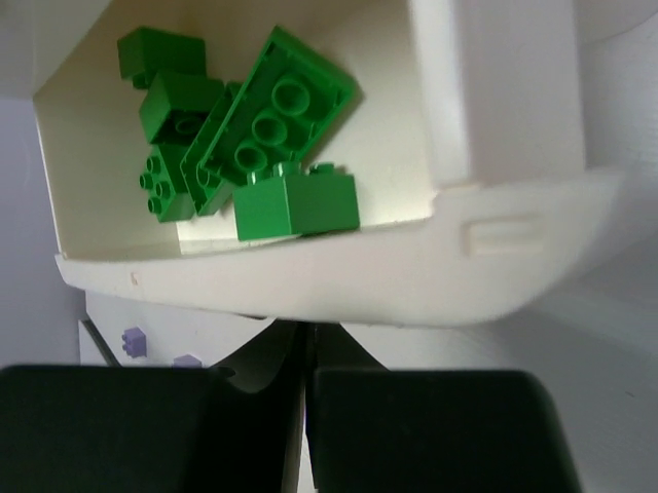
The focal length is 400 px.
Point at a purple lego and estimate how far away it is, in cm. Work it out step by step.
Position in the image: (134, 338)
Endpoints: (132, 328), (135, 357)
Apparent size = sqrt((135 - 132)^2 + (357 - 328)^2) = 29 px
Physical size ≈ 4.2 cm
Depth = focal length * physical size / apparent size = 400 * 4.2 / 29 = 57.9 cm
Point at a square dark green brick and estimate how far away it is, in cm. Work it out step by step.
Position in the image: (179, 102)
Endpoints: (160, 143), (193, 75)
Apparent size = sqrt((193 - 160)^2 + (143 - 75)^2) = 76 px
Physical size ≈ 3.7 cm
Depth = focal length * physical size / apparent size = 400 * 3.7 / 76 = 19.5 cm
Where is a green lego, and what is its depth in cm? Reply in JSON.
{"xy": [293, 202], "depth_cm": 13.5}
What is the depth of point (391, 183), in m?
0.143
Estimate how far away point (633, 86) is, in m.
0.145
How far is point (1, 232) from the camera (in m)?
0.698
